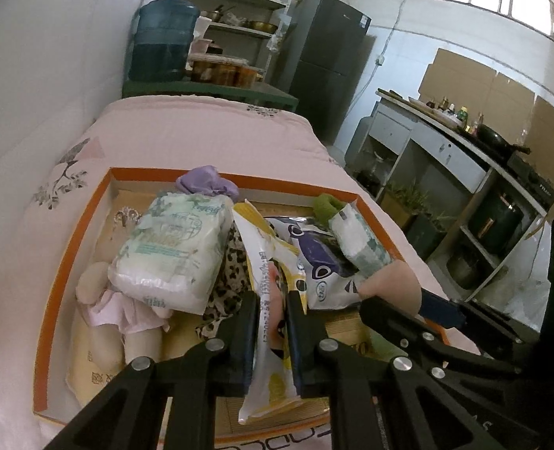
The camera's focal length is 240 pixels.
Which has the larger depth value, point (x=102, y=62) or point (x=377, y=152)? Reply in plain English.

Farther: point (x=377, y=152)

What is the depth value of point (x=348, y=44)? Reply in plain English.

1.72 metres from the camera.

What's the camera depth reading for point (x=436, y=60)? Reply in plain English.

Depth: 1.25 metres.

How far away from the viewer does point (x=340, y=160) sit? Reply in plain English.

2.21 metres.

